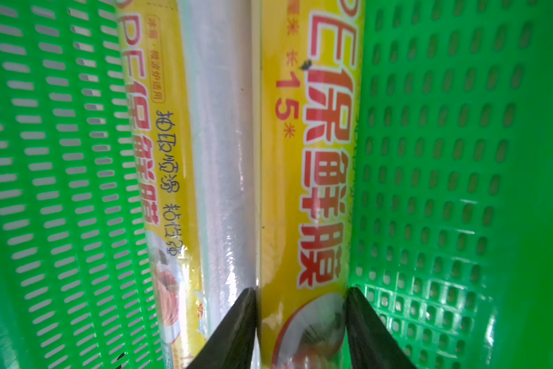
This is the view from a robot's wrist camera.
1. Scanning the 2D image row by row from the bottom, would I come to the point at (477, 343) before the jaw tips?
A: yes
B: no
A
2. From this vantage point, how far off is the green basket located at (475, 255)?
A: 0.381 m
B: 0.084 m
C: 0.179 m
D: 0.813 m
B
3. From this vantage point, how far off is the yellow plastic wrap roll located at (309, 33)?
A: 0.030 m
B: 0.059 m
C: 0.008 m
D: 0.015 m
B
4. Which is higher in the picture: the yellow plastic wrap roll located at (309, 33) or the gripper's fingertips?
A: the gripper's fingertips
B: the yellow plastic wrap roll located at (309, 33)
B
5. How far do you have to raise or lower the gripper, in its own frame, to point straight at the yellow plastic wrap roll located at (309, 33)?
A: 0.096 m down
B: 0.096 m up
B
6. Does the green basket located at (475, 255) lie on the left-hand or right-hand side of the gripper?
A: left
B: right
B
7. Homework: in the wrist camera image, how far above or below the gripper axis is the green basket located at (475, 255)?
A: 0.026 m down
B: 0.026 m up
B
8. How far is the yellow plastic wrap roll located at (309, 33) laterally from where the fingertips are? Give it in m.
0.003 m right
